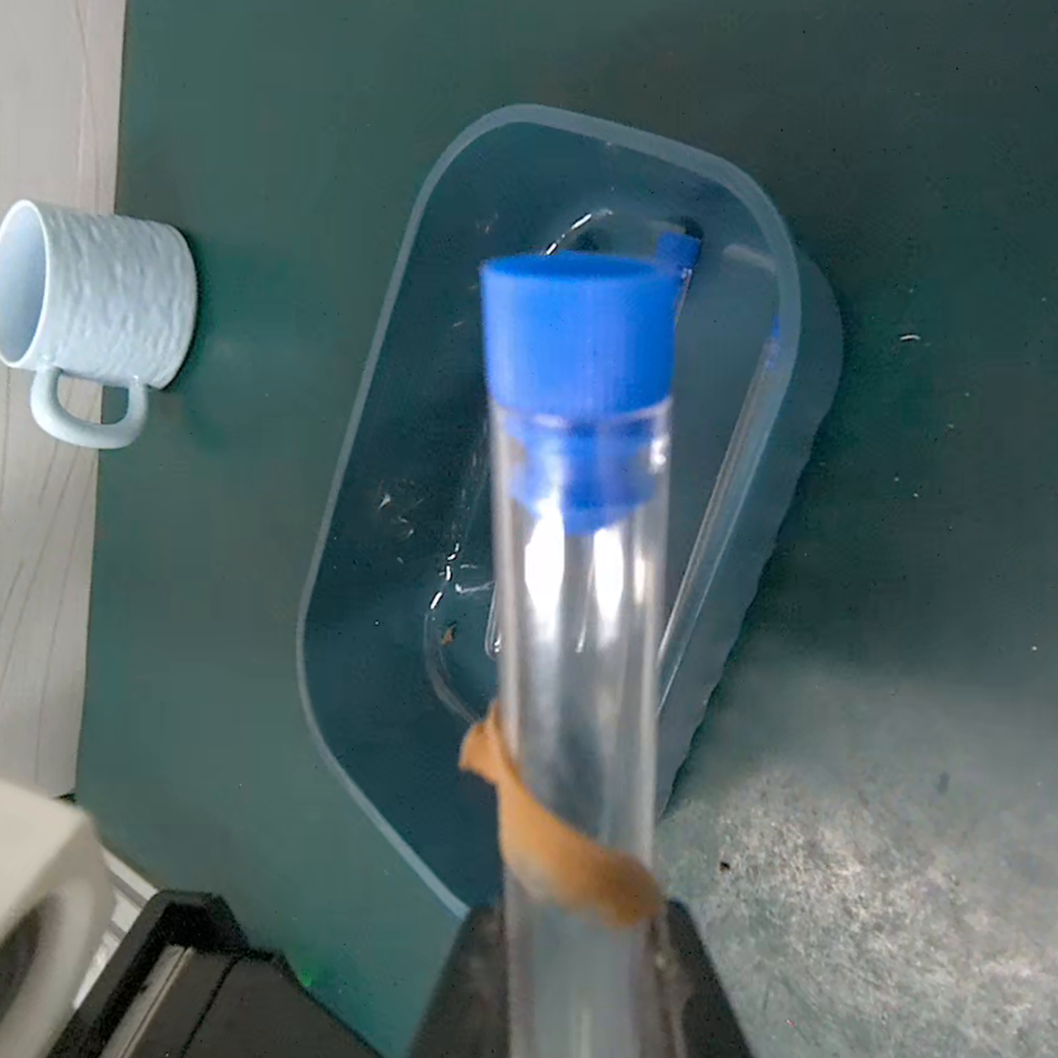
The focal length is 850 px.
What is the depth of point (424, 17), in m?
0.42
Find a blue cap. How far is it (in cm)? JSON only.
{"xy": [598, 295], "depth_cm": 7.3}
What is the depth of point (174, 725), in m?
0.54
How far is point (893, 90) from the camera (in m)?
0.28
